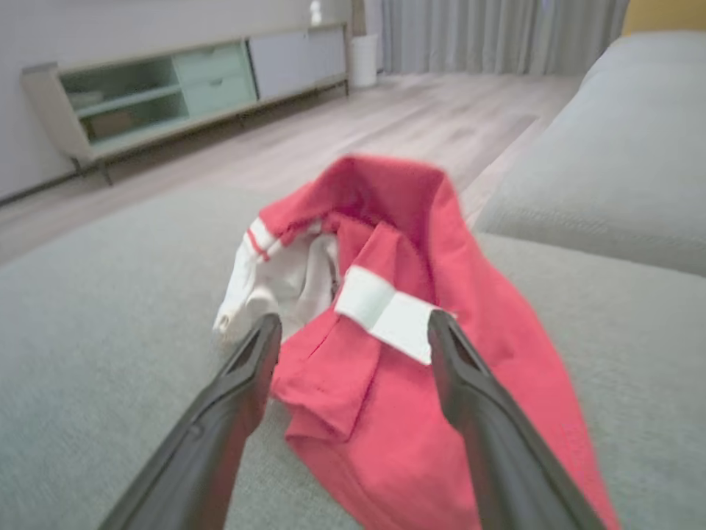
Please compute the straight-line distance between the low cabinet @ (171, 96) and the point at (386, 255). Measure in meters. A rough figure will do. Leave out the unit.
2.1
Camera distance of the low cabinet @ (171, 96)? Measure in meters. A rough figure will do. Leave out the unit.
1.9
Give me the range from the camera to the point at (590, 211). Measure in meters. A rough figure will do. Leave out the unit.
0.4
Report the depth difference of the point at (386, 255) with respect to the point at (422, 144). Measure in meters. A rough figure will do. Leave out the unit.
-1.5
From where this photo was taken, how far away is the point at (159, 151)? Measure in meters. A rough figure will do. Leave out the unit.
2.1
